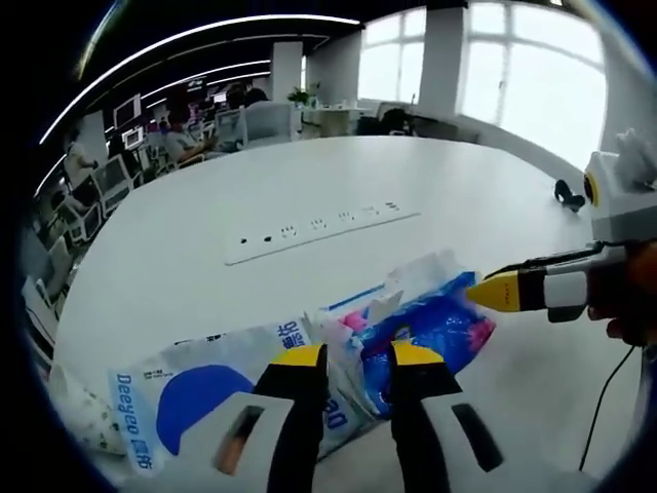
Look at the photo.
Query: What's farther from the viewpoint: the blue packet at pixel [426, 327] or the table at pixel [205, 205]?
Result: The table.
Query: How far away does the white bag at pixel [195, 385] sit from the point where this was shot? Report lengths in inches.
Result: Around 4.4 inches.
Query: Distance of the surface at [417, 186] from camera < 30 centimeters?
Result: No.
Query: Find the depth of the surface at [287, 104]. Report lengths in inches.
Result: Around 55.8 inches.
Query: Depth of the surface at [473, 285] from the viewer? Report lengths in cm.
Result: Around 17.0 centimeters.
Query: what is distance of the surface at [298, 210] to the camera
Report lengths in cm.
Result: Around 32.5 centimeters.
